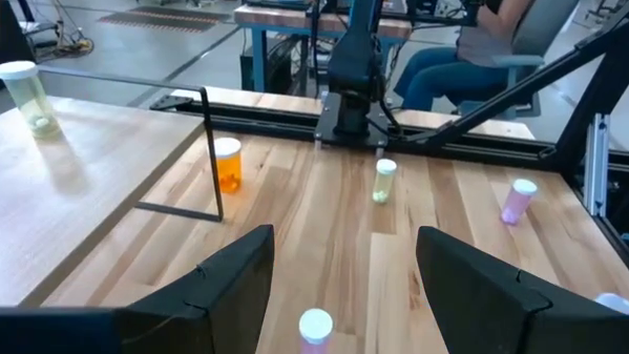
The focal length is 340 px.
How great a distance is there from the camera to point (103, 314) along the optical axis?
35 millimetres

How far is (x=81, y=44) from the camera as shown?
341.9 centimetres

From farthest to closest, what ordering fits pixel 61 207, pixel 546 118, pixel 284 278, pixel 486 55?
pixel 546 118 → pixel 486 55 → pixel 284 278 → pixel 61 207

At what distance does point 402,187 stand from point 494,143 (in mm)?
216

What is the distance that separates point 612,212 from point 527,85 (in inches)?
11.50

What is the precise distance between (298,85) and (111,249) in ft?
7.976

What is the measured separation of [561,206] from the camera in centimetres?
48.8

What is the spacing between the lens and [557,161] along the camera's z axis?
54.6 centimetres

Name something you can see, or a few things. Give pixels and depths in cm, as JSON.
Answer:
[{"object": "pink bottle", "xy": [314, 338], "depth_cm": 25.8}]

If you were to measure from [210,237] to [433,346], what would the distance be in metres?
0.273

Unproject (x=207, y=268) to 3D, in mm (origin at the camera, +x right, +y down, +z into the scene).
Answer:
(-23, 20, 74)

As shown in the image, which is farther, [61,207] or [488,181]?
[488,181]

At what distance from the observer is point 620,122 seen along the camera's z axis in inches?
94.51

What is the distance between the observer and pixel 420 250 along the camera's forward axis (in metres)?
0.104

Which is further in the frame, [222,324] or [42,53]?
[42,53]

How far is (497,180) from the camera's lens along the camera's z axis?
1.754 feet

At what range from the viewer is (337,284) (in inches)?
14.48

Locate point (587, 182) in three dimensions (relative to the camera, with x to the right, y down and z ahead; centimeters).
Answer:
(40.7, 0.8, 49.4)
